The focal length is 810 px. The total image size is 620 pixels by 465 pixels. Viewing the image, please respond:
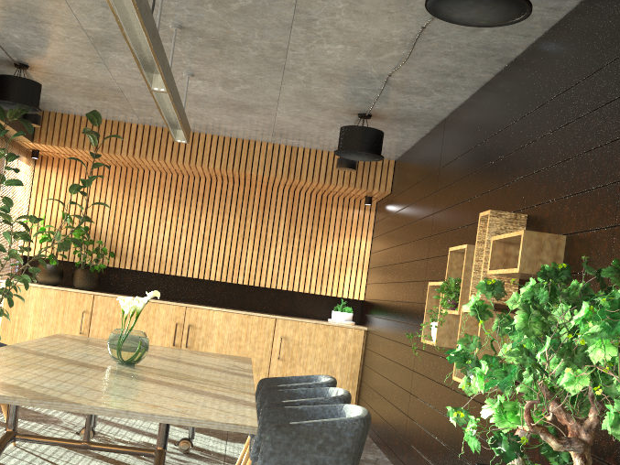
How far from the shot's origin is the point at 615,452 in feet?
11.7

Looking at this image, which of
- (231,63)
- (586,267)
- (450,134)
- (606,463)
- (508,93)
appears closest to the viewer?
(586,267)

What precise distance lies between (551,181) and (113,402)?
9.27 feet

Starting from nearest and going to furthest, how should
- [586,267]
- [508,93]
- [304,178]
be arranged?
1. [586,267]
2. [508,93]
3. [304,178]

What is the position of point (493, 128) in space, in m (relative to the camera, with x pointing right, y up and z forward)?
(1.40, 0.79, 6.32)

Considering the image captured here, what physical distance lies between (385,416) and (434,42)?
4518 millimetres

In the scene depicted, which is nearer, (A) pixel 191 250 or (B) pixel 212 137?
(B) pixel 212 137

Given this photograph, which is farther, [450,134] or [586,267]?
[450,134]

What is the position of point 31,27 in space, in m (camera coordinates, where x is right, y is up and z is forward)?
(-2.32, 1.70, 6.83)

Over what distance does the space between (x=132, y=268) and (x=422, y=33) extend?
269 inches

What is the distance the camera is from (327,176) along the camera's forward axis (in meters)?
10.6

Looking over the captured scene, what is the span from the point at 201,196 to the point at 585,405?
28.8 feet

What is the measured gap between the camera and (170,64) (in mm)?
6262

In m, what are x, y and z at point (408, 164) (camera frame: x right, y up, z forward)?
(1.17, 0.80, 9.68)

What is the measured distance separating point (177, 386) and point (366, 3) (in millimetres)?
2715

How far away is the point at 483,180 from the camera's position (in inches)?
251

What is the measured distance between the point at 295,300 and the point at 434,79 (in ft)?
18.4

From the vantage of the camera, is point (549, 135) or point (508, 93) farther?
point (508, 93)

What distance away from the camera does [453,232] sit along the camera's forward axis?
23.2ft

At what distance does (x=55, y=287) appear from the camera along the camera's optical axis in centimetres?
1073

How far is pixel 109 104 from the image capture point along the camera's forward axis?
951cm

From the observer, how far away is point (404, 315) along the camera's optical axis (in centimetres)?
865

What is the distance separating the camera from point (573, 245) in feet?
14.5
